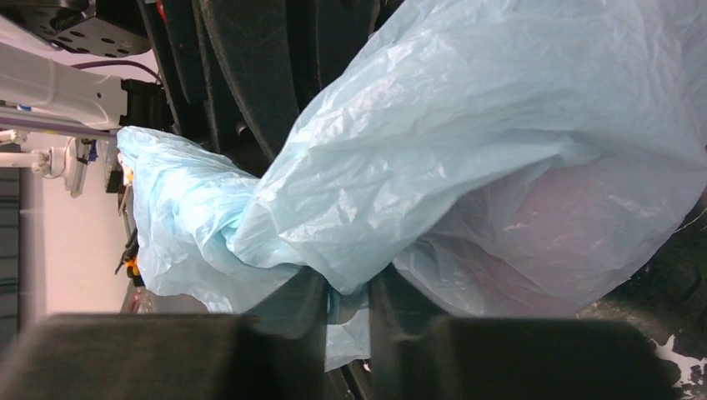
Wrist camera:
Q1. what depth is the spot at pixel (589, 261) at
In millimeters, please.
A1. 117 millimetres

Q2. i need the depth for the spot at pixel (94, 236)
In millimeters, please.
A2. 2410 millimetres

Q3. Looking at this photo, what's the depth of the spot at pixel (523, 141) in millimeters?
A3. 90 millimetres

